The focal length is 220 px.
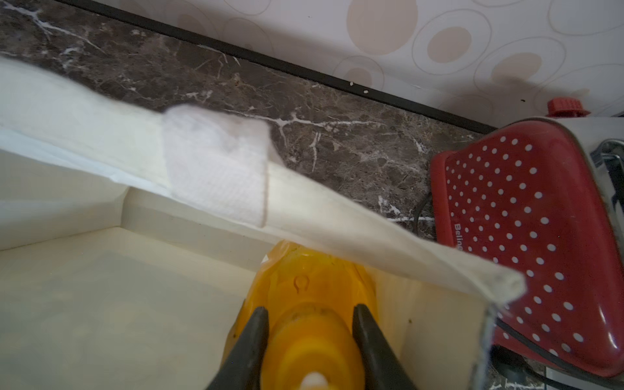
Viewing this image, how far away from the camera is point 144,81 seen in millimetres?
376

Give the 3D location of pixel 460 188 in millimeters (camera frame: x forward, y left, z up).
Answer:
(317, -217, 8)

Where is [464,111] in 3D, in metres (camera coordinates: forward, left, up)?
(0.437, -0.307, 0.153)

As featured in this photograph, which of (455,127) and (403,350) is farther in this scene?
(455,127)

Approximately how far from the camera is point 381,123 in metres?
0.405

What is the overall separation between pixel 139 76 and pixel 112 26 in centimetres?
11.1

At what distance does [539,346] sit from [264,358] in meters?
0.272

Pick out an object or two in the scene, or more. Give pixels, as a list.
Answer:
- amber bottle (311,280)

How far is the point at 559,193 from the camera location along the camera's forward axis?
203mm

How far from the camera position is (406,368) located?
0.292 feet

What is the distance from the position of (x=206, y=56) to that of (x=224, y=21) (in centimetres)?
6.7

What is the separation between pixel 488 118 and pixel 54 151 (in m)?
0.586

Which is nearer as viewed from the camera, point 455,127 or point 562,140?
point 562,140

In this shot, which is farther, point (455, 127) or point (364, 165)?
point (455, 127)

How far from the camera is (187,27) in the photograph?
42.3 centimetres

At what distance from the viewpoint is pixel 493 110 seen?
420mm

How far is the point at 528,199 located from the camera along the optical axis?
0.226 metres

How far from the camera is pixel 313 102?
40.1 cm
